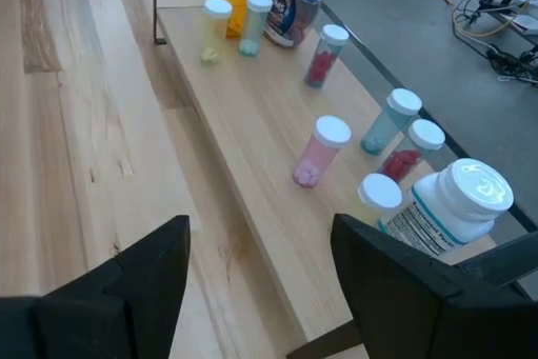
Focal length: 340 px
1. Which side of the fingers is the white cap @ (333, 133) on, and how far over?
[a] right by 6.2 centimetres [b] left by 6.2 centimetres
a
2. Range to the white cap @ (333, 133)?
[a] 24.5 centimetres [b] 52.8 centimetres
a
